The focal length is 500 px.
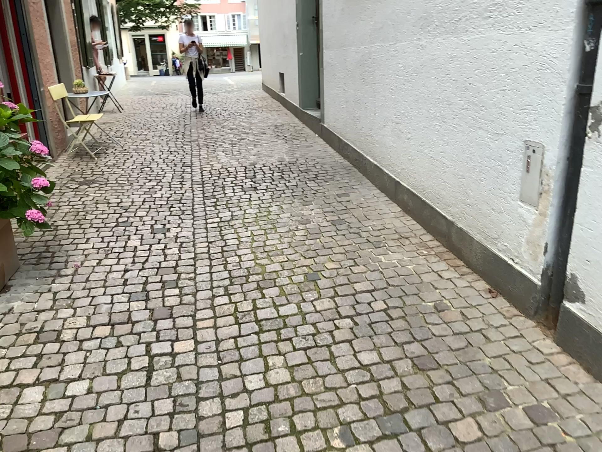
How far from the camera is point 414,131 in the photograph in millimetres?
3549

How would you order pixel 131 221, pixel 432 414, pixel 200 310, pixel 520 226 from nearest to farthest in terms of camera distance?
pixel 432 414
pixel 520 226
pixel 200 310
pixel 131 221

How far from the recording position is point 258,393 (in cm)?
203

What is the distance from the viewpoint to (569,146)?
203 cm

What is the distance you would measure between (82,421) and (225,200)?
261 cm

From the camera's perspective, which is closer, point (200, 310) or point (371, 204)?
point (200, 310)

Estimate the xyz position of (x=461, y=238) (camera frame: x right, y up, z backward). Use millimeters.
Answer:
(982, -69, -2979)

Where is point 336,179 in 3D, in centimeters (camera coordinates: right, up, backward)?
(39, 45, -478)

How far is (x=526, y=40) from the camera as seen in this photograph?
2.23 metres

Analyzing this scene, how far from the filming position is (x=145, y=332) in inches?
97.0

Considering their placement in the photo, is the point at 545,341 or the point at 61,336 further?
the point at 61,336

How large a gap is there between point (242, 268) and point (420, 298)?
43.3 inches

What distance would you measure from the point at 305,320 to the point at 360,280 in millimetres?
496

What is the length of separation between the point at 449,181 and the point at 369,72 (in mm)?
1723

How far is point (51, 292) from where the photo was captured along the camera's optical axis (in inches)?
112

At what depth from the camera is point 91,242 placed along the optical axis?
3.49 m

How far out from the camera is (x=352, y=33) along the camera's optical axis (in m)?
4.76

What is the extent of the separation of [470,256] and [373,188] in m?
1.69

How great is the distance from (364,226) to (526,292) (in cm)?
142

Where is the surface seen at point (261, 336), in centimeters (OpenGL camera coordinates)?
(-17, -53, -239)

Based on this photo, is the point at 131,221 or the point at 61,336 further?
the point at 131,221

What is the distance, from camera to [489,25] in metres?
2.51

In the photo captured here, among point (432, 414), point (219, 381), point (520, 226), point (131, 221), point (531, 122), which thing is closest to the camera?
point (432, 414)
